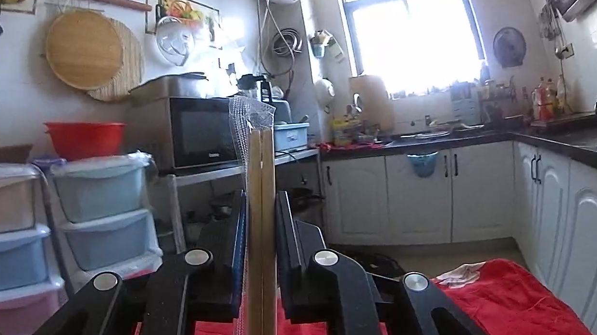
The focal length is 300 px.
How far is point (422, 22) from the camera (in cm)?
206.3
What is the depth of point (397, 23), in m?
2.194
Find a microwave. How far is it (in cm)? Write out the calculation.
Pixel: (186, 134)
Edge pixels: (174, 97), (183, 169)
Size in the image = √((183 - 174)² + (169 - 97)²) = 73 px
Real size ≈ 25.9 cm
Depth = focal length × real size / size in the image = 300 × 25.9 / 73 = 106.4 cm
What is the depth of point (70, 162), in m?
0.718
